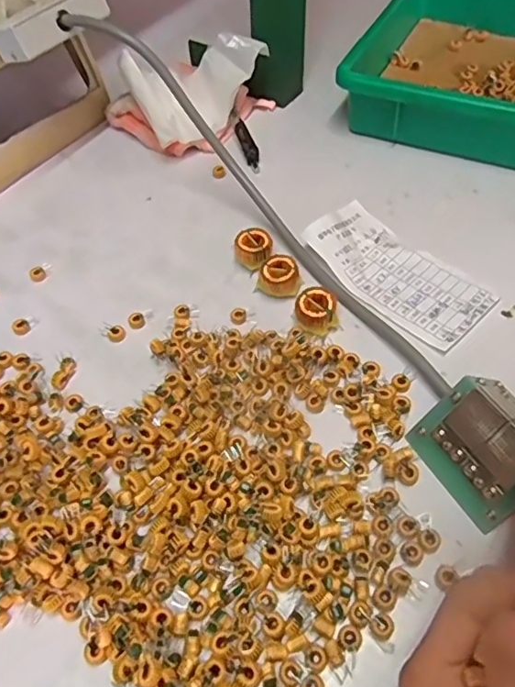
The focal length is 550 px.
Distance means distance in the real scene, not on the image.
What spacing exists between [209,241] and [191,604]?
0.271 meters

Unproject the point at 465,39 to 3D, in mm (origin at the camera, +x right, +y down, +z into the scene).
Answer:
(227, -330, 589)

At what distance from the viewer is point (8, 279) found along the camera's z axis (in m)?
0.431

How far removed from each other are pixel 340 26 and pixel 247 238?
1.487 ft

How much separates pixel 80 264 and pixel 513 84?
17.42 inches

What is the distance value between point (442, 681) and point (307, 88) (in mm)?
555

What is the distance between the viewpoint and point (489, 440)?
0.295 meters

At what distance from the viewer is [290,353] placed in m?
0.350

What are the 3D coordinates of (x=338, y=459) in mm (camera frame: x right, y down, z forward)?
(47, 68, 319)

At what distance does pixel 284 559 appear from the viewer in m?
0.283

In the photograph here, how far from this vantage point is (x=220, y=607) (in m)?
0.275

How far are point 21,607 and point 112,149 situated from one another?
404 mm

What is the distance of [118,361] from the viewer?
37.9cm

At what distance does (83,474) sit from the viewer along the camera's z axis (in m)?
0.324

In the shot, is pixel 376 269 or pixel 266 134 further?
pixel 266 134

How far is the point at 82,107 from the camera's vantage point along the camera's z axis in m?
0.538

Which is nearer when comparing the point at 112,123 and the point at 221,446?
the point at 221,446

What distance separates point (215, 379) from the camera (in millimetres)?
352

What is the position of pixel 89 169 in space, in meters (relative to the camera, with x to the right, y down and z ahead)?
(-0.158, -0.163, 0.511)

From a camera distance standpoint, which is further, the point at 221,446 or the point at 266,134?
the point at 266,134

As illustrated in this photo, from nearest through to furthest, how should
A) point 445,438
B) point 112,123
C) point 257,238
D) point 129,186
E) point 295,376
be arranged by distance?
point 445,438
point 295,376
point 257,238
point 129,186
point 112,123

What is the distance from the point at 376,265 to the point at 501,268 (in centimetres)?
9.1

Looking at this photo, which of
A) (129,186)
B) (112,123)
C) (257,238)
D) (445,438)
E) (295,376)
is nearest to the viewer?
(445,438)
